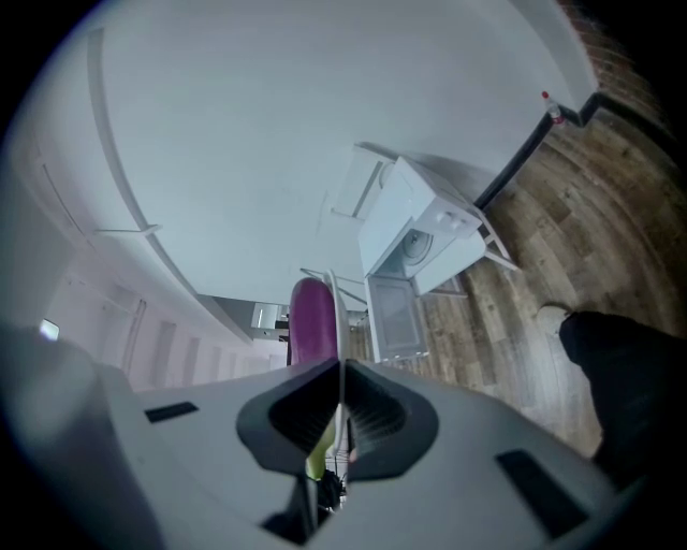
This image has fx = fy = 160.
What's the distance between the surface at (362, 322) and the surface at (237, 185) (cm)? It's about 214.6 cm.
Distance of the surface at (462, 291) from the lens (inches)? Around 32.9 in.
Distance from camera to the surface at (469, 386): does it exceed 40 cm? Yes.
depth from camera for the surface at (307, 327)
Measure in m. Somewhere near 0.141 m.
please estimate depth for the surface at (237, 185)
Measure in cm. It's 62.8 cm away.
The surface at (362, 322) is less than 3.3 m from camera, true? Yes.
